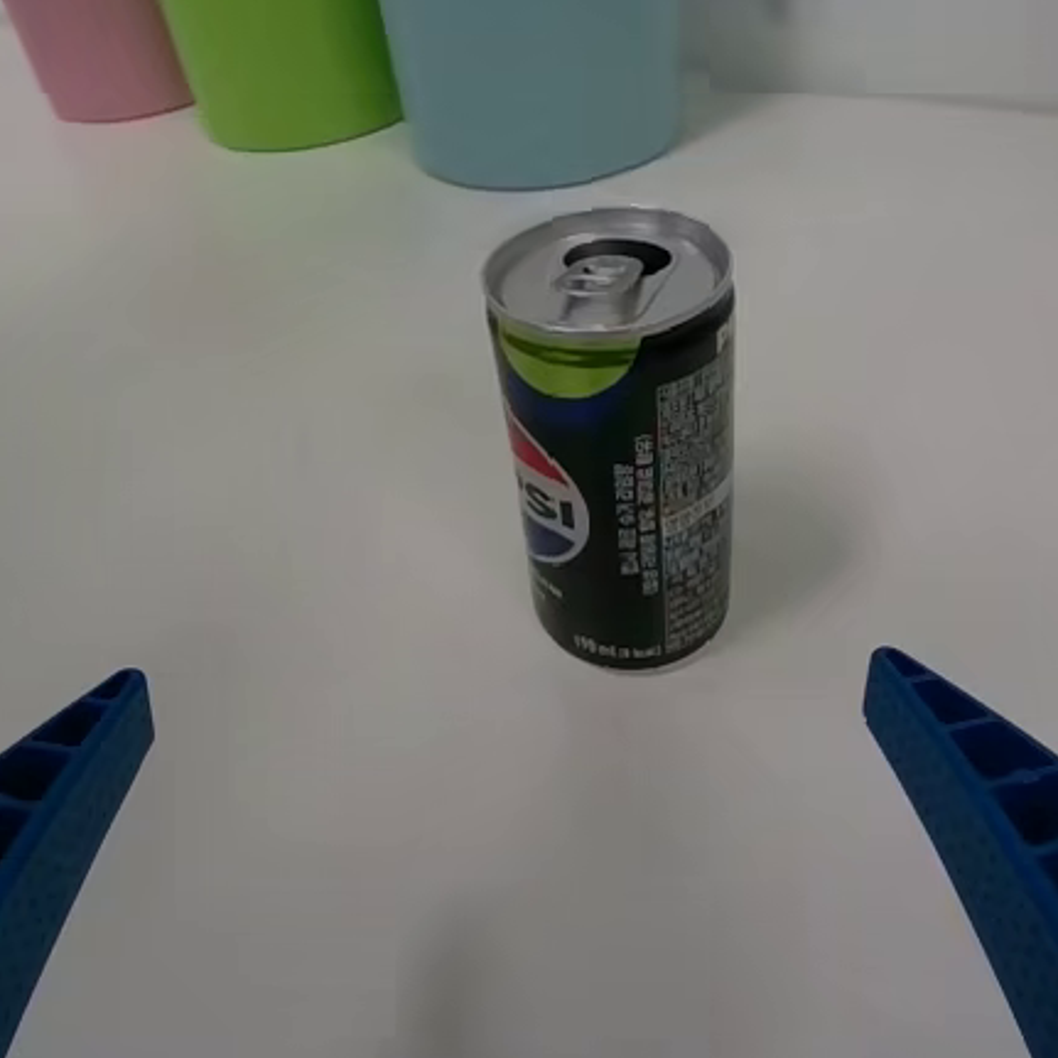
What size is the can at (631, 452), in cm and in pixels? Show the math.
True span: about 11.2 cm
Edges: (599, 209), (660, 666)
Span in pixels = sqrt((660 - 599)^2 + (666 - 209)^2) = 461 px
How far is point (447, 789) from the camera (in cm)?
22.2
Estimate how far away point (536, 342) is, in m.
0.19
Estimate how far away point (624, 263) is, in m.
0.20
